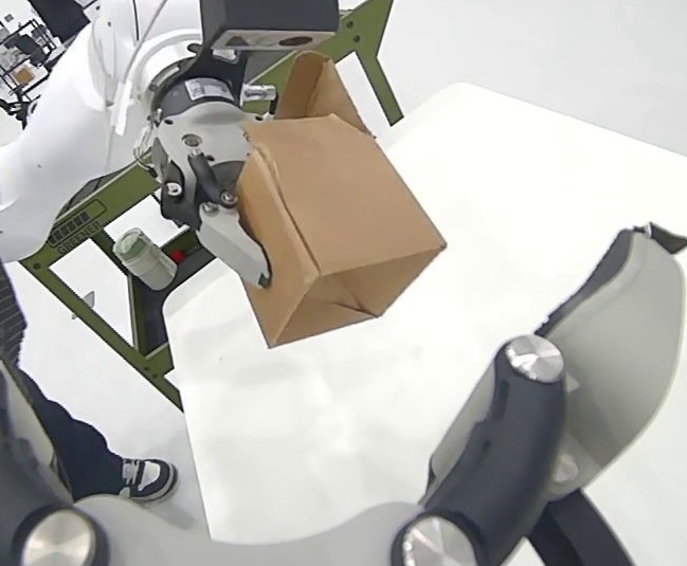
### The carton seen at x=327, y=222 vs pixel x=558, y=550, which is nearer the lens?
pixel x=558, y=550

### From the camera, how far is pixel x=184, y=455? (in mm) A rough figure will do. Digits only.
1350

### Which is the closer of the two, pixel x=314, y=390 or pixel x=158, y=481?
pixel x=314, y=390

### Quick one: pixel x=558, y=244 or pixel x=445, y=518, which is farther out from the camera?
pixel x=558, y=244

